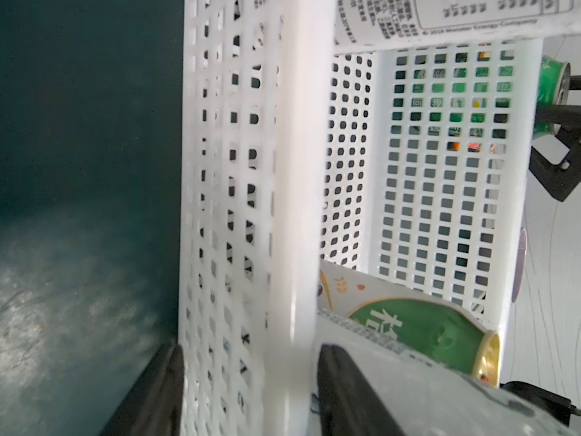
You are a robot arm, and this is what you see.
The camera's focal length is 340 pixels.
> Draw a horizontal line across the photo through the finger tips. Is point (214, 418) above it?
No.
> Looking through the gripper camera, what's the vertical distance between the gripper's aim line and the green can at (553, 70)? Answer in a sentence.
Go 1.5 inches up.
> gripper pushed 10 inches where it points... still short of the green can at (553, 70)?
no
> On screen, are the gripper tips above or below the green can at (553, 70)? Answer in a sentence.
The gripper tips appear below the green can at (553, 70) in the photo.
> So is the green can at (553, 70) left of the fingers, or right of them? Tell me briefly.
The green can at (553, 70)? right.
